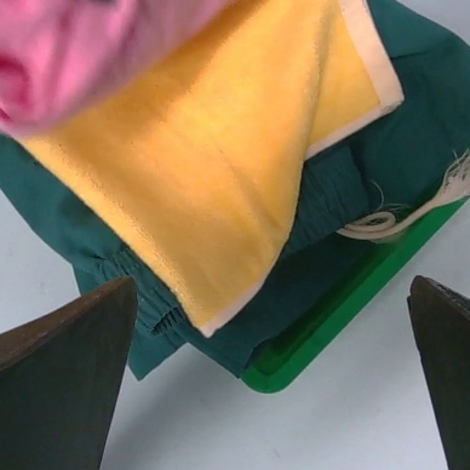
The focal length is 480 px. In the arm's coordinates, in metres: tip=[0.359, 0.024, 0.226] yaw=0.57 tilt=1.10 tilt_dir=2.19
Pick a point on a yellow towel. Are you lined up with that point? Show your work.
Yellow towel: at (223, 145)
Spot straight below the gripper: (299, 310)
Error right in the picture ≈ -0.043 m
Error up in the picture ≈ 0.100 m
Picture right, in the arm's axes = (cos(yaw), sin(yaw)) = (cos(0.57), sin(0.57)) = (0.842, 0.540)
Picture up, in the arm's axes = (-sin(yaw), cos(yaw)) = (-0.540, 0.842)
Move = error right · picture right + error up · picture up = -0.043 · (0.842, 0.540) + 0.100 · (-0.540, 0.842) = (-0.090, 0.061) m
Target = tip + move = (0.359, 0.024) + (-0.090, 0.061) = (0.269, 0.085) m
Length of the move = √((-0.090)² + 0.061²) = 0.109 m
Lined up (within 0.02 m)? 0.109 ≥ 0.02, so no
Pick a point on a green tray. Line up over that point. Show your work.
Green tray: at (391, 259)
Spot straight below the gripper: (299, 310)
Error right in the picture ≈ 0.059 m
Error up in the picture ≈ 0.030 m
Picture right, in the arm's axes = (cos(yaw), sin(yaw)) = (cos(0.57), sin(0.57)) = (0.842, 0.540)
Picture up, in the arm's axes = (-sin(yaw), cos(yaw)) = (-0.540, 0.842)
Move = error right · picture right + error up · picture up = 0.059 · (0.842, 0.540) + 0.030 · (-0.540, 0.842) = (0.033, 0.057) m
Target = tip + move = (0.359, 0.024) + (0.033, 0.057) = (0.392, 0.081) m
Length of the move = √(0.033² + 0.057²) = 0.066 m
Lined up before the move (within 0.02 m)? 0.066 ≥ 0.02, so no
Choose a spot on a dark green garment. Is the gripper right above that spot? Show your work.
Dark green garment: at (428, 109)
Spot straight below the gripper: (299, 310)
Error right in the picture ≈ 0.086 m
Error up in the picture ≈ 0.125 m
Picture right, in the arm's axes = (cos(yaw), sin(yaw)) = (cos(0.57), sin(0.57)) = (0.842, 0.540)
Picture up, in the arm's axes = (-sin(yaw), cos(yaw)) = (-0.540, 0.842)
Move = error right · picture right + error up · picture up = 0.086 · (0.842, 0.540) + 0.125 · (-0.540, 0.842) = (0.005, 0.152) m
Target = tip + move = (0.359, 0.024) + (0.005, 0.152) = (0.364, 0.176) m
Length of the move = √(0.005² + 0.152²) = 0.152 m
Lined up (within 0.02 m)? 0.152 ≥ 0.02, so no
